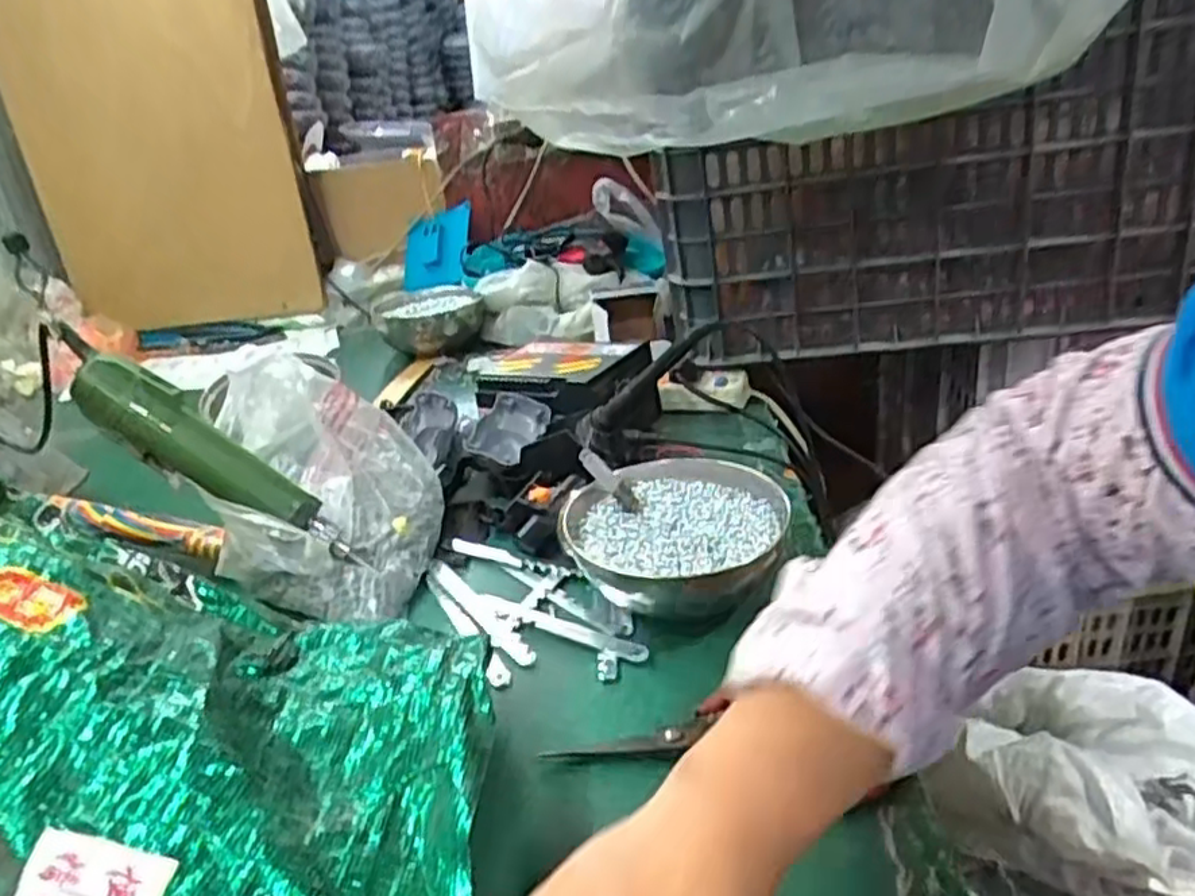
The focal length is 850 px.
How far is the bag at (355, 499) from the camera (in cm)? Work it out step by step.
Edge pixels: (297, 355), (297, 613)
Actual span ~ 19.4 cm
Apparent span = 613 - 355 = 258 px
Depth = focal length * actual span / apparent span = 850 * 19.4 / 258 = 63.9 cm
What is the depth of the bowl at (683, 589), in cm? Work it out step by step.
Edge pixels: (558, 531), (787, 531)
Actual span ~ 16.5 cm
Apparent span = 787 - 558 = 229 px
Depth = focal length * actual span / apparent span = 850 * 16.5 / 229 = 61.2 cm
